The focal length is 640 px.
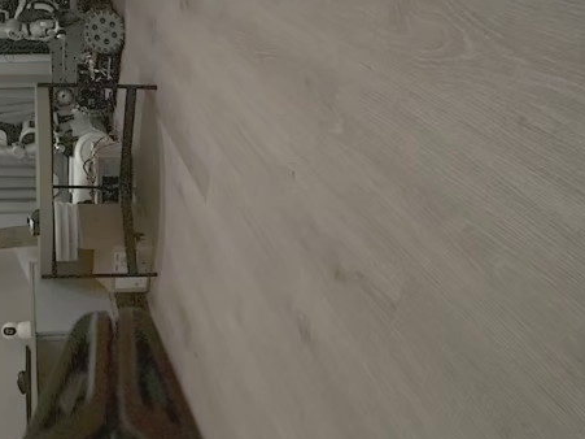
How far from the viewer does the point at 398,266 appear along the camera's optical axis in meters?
0.972

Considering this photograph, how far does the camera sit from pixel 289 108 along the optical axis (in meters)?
1.320

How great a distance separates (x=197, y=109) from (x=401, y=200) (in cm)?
111.8

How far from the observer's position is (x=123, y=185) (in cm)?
271.2

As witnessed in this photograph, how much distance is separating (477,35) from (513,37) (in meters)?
0.056

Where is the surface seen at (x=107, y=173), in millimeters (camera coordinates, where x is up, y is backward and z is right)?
(227, -3111, -898)

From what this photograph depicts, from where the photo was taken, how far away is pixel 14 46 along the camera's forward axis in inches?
146.98

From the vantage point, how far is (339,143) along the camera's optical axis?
3.714 ft

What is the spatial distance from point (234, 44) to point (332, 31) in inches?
21.41

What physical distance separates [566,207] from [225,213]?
1.105m

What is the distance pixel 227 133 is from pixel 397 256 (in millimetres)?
812

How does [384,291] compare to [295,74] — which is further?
[295,74]

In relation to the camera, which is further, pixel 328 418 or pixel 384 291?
pixel 328 418

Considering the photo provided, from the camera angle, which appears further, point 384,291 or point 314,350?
point 314,350

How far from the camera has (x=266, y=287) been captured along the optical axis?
1.457 m

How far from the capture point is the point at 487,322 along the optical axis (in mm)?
811

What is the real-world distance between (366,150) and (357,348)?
0.311m

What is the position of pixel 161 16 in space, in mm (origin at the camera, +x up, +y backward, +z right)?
(759, -2398, -479)

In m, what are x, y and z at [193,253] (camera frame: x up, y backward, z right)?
(-0.112, -2.072, -0.309)

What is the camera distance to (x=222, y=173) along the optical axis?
68.37 inches

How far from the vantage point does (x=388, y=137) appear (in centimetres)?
99.0
